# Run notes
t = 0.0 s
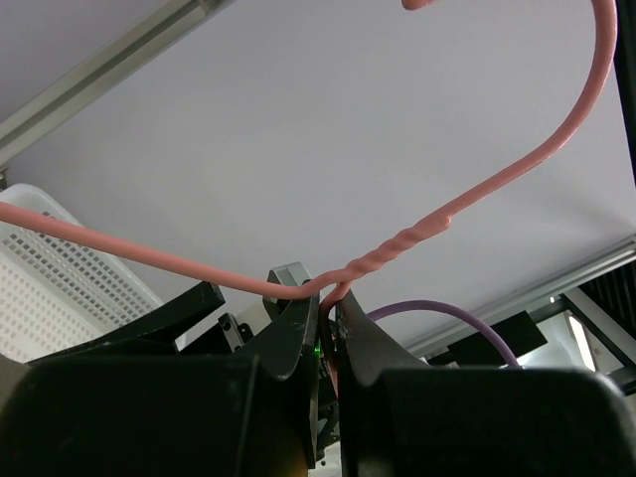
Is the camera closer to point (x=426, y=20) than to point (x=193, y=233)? Yes
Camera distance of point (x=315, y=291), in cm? It's 12.8cm away.
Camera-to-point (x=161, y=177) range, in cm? Close to 62.6cm.
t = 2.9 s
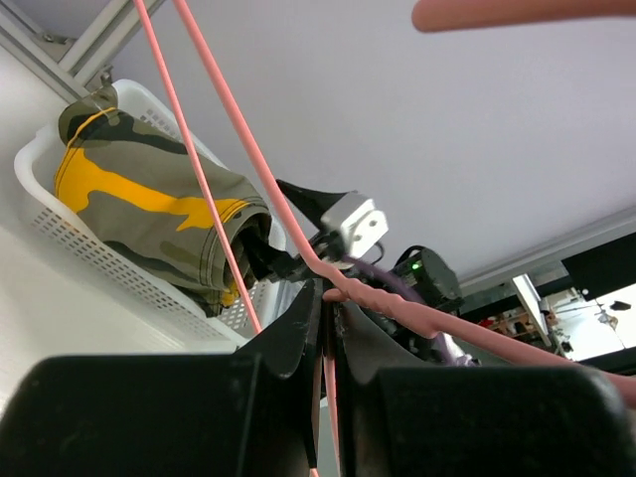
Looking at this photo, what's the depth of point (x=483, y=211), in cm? I'd estimate 74.9cm.
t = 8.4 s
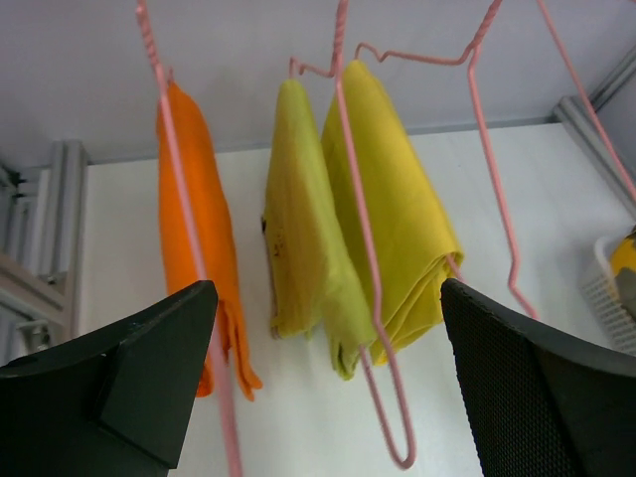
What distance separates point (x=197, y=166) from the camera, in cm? Approximately 34.0cm.
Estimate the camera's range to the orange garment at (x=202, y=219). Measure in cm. Somewhere near 30.8cm.
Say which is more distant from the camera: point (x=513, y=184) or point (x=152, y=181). Point (x=513, y=184) is the more distant one.
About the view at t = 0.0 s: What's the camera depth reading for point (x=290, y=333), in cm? About 9.2cm from the camera.
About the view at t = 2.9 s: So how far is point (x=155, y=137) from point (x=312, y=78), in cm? 28.4cm or so.
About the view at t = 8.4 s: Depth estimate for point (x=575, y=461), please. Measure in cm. It's 7.0cm away.
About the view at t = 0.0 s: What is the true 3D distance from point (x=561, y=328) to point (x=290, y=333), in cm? It's about 673.4cm.
